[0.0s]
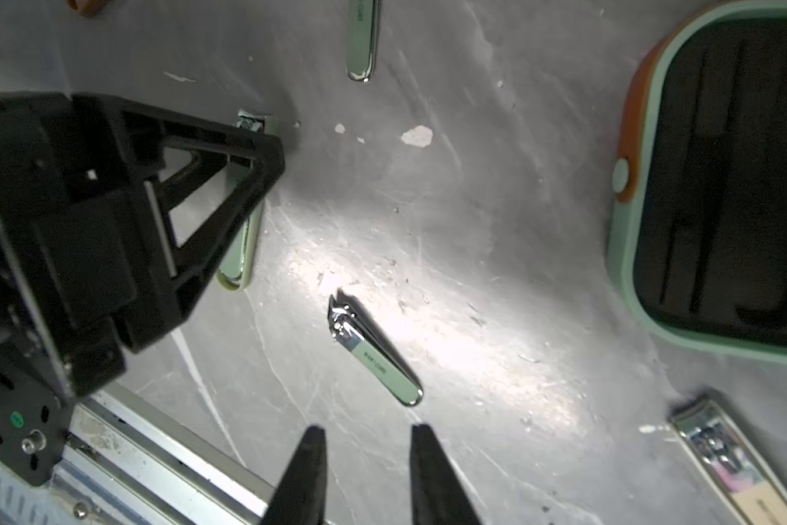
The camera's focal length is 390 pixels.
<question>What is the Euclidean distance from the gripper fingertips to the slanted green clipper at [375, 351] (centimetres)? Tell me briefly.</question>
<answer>Roughly 9.2 centimetres.</answer>
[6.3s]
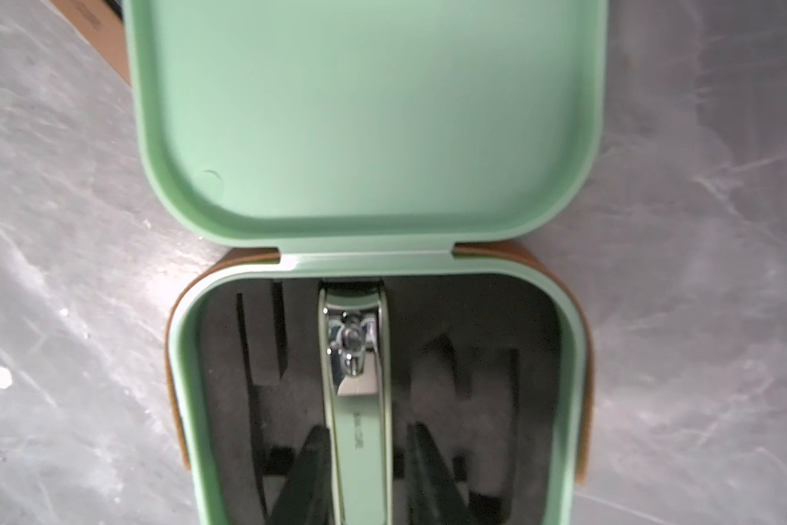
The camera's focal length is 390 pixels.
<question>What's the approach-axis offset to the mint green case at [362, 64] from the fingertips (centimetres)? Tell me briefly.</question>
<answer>Approximately 3.4 centimetres.</answer>
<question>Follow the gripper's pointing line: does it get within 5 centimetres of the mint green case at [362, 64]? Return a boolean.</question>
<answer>False</answer>
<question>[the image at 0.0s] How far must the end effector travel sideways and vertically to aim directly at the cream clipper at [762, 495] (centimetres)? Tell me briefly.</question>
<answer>Shift 15.8 centimetres to the right and 6.6 centimetres down.</answer>
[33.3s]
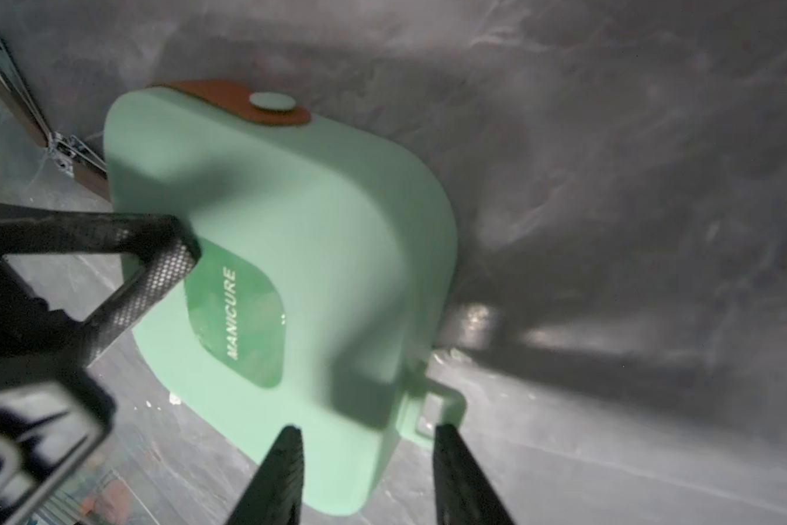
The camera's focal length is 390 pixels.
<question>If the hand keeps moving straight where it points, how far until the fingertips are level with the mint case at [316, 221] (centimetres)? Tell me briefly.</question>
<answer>Looks like 1.1 centimetres.</answer>
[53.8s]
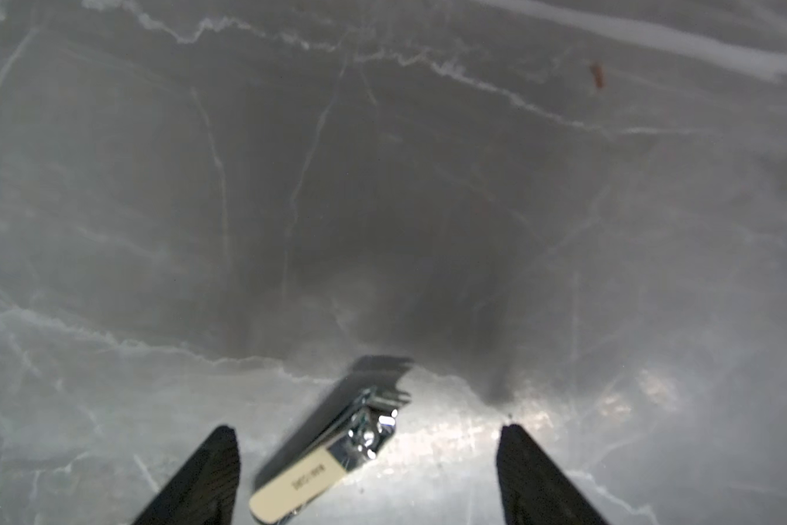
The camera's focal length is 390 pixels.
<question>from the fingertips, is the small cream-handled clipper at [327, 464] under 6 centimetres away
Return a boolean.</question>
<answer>True</answer>
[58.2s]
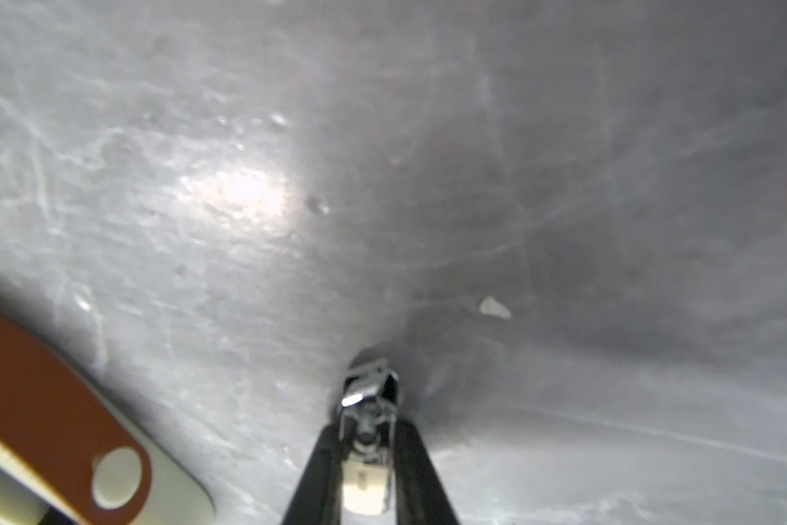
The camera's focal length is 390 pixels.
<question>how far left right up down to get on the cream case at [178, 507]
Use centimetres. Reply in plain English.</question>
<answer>4.6 centimetres to the left and 2.3 centimetres down, then it's aligned.</answer>
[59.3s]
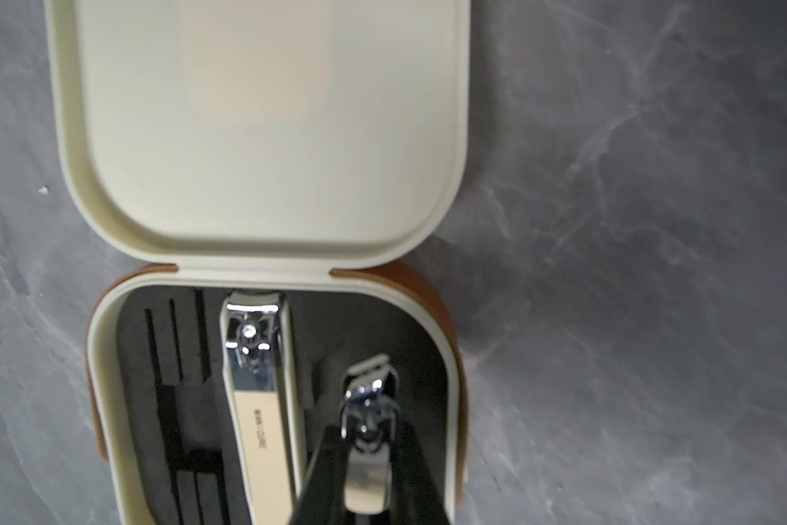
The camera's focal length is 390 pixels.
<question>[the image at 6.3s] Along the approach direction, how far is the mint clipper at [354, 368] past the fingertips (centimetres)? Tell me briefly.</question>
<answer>Approx. 1.7 centimetres.</answer>
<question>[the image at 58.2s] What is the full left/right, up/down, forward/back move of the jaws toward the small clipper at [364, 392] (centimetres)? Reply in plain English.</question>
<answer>Roughly 0.3 centimetres to the right, 2.2 centimetres up and 0.3 centimetres back.</answer>
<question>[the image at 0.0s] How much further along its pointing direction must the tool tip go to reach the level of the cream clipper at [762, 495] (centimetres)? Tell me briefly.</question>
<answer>Roughly 3.1 centimetres.</answer>
